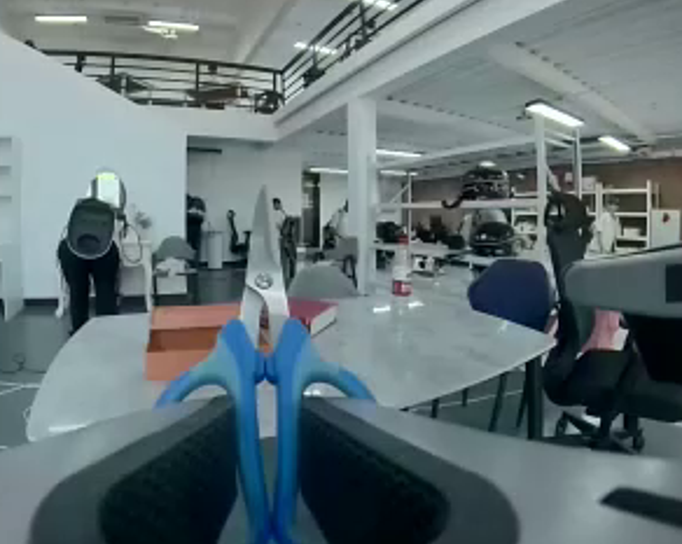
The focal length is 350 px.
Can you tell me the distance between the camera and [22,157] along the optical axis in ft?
8.697

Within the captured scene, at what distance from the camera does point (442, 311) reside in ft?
3.792

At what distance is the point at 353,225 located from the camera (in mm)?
3950

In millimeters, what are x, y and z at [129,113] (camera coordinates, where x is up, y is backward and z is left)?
(1783, -3234, 2336)

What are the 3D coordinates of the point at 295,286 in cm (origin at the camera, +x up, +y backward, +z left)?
(-6.6, -159.8, 20.4)

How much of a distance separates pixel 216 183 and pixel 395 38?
4.440 metres

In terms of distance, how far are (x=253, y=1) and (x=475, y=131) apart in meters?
5.507

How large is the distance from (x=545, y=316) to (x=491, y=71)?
122.51 inches

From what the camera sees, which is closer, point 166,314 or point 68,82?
point 166,314

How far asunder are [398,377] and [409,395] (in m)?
0.075

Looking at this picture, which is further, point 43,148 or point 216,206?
point 216,206

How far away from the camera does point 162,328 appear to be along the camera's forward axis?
69.2 cm

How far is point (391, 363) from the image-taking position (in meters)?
0.751

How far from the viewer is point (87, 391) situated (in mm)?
518

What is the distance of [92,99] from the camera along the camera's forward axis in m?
2.958

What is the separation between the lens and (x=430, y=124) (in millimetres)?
5124

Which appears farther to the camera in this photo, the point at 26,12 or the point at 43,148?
the point at 26,12

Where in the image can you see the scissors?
(265,416)
